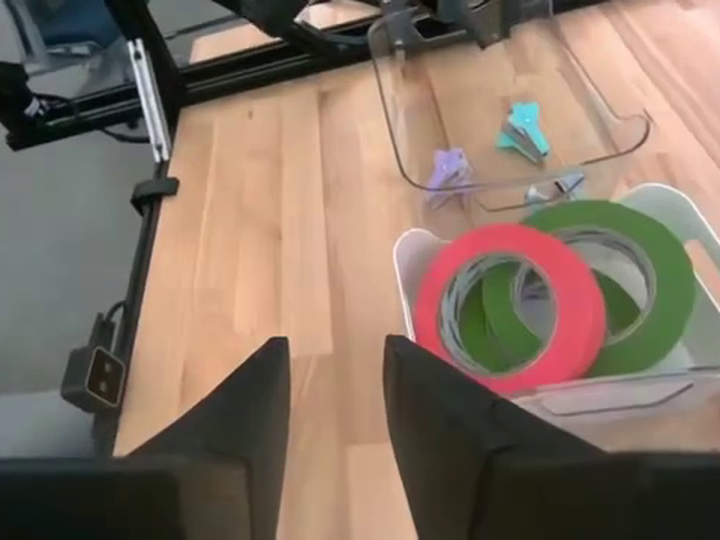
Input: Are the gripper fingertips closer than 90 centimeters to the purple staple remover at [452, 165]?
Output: Yes.
